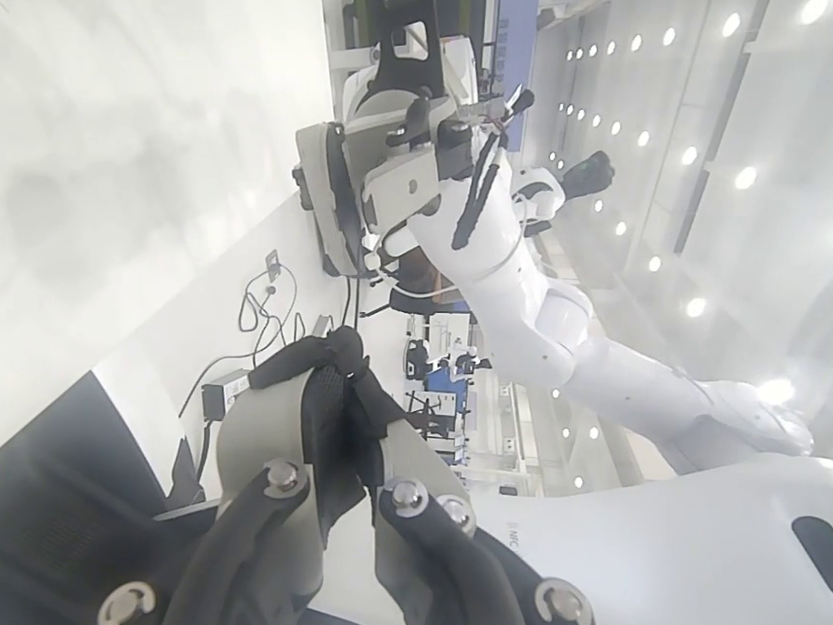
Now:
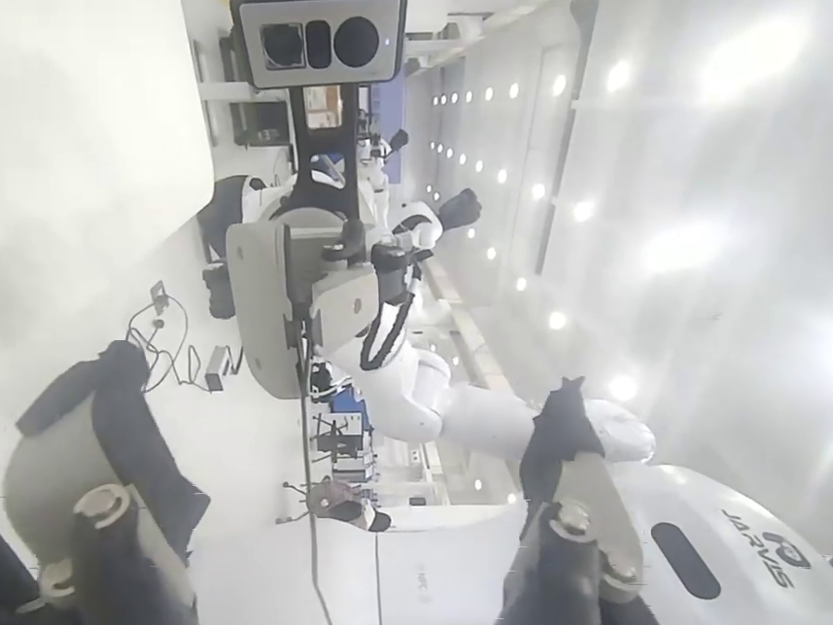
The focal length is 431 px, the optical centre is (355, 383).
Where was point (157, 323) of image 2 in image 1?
[270, 289]
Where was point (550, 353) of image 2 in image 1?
[684, 345]
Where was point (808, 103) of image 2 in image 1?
out of view
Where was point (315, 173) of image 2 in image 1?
moved
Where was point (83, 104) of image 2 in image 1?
[231, 65]
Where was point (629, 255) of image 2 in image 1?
[804, 231]
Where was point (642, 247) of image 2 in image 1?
[825, 221]
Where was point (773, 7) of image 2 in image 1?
out of view
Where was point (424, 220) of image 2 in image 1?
[544, 187]
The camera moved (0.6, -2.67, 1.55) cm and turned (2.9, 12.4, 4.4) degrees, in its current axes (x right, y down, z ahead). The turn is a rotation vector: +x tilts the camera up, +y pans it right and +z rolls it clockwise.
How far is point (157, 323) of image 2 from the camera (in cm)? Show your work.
In image 1: (270, 289)
Lens distortion: small
Without the rotation = (270, 289) rotated by (-2.9, -12.4, -4.4) degrees = (162, 317)
Parallax in y = 317 - 323 = -6 px, too small to triangulate
Depth ≈ 176.1 cm
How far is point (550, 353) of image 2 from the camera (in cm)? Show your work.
In image 1: (684, 345)
Lens distortion: small
Without the rotation = (684, 345) rotated by (-2.9, -12.4, -4.4) degrees = (552, 352)
Parallax in x = 552 - 550 = 2 px, too small to triangulate
Depth ≈ 584.4 cm
